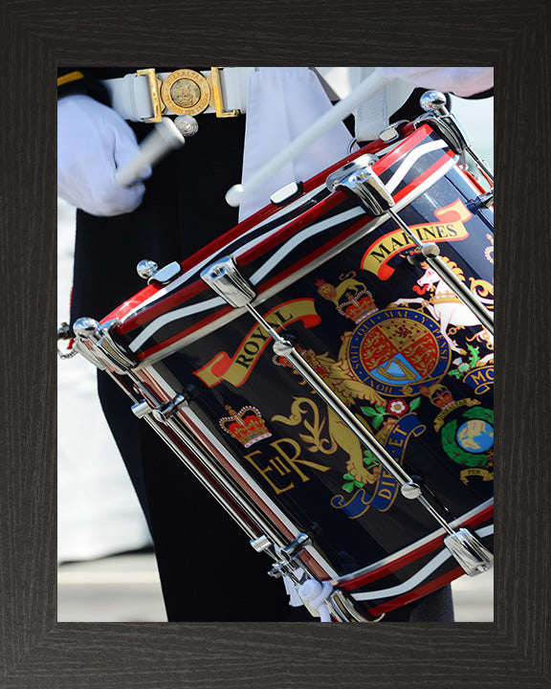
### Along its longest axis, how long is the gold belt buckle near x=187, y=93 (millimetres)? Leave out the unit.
98

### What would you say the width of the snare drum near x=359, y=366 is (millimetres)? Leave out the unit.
358

